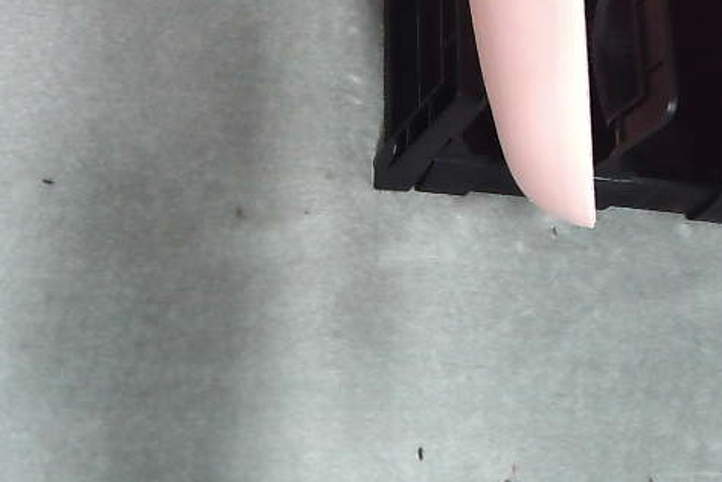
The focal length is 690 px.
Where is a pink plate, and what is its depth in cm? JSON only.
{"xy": [530, 81], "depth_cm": 19.0}
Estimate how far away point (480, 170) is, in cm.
28.9
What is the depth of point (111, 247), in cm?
26.8
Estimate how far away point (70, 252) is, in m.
0.264
